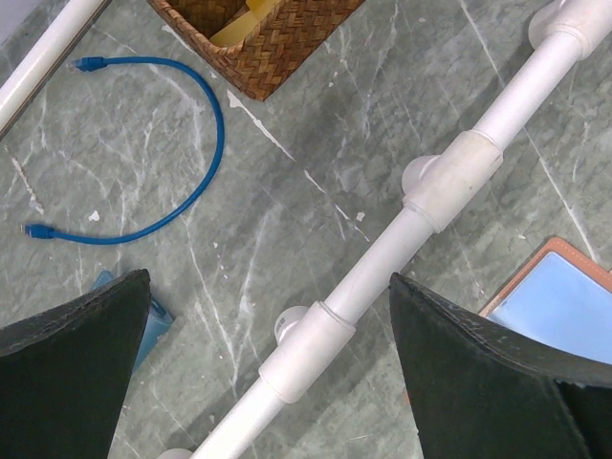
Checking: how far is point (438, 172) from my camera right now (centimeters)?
Close to 27 cm.
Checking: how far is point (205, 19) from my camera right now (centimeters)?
Close to 38 cm.
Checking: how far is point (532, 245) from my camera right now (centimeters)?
Close to 31 cm.
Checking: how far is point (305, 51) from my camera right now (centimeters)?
Close to 37 cm.
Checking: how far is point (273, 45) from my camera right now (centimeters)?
Close to 33 cm.
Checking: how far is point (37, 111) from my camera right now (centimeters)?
Close to 44 cm.
